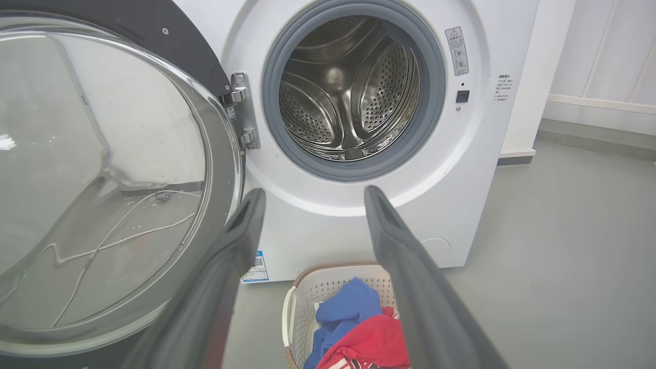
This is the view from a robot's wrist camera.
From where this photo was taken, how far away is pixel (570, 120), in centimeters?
~147.3 centimeters.
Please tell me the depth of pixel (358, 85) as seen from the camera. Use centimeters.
~80.7 centimeters.
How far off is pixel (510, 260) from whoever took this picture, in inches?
~28.2 inches.
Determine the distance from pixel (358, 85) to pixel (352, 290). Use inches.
~23.8 inches.
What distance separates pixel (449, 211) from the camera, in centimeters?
~57.8 centimeters.
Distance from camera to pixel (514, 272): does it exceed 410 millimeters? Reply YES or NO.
YES.
